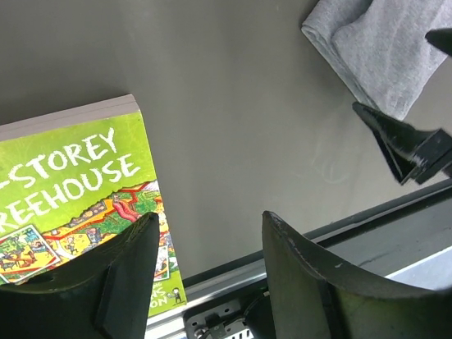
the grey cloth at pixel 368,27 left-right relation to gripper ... Right
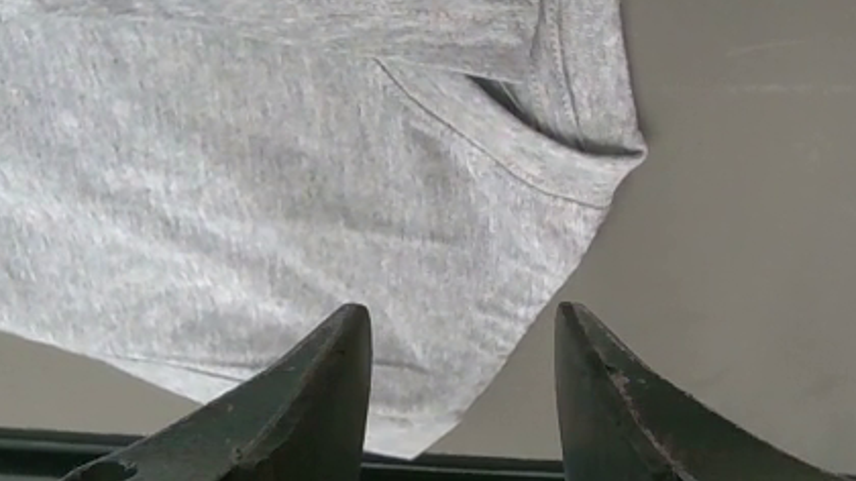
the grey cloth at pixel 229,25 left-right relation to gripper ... Left
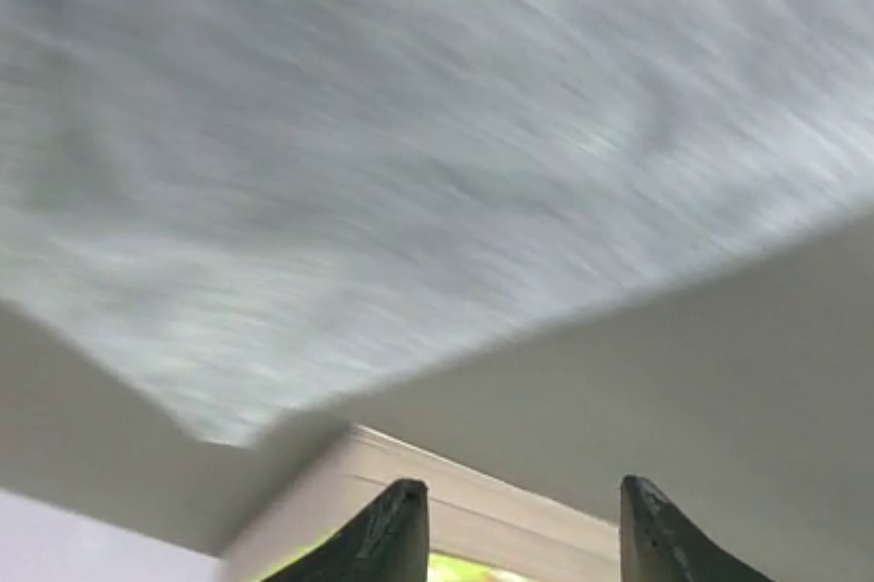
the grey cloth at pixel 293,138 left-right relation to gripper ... Left
